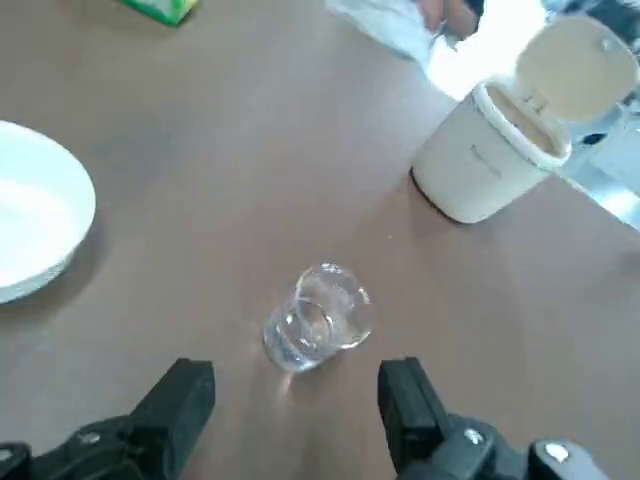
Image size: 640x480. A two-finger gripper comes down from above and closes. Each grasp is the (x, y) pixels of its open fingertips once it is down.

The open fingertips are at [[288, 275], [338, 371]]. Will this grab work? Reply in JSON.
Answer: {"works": true}

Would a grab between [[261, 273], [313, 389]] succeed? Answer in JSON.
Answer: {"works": false, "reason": "slips"}

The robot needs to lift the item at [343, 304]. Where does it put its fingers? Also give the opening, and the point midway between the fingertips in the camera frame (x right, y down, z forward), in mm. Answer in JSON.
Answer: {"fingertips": [[291, 277], [337, 371]], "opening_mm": 83, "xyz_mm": [-7, 63, 308]}

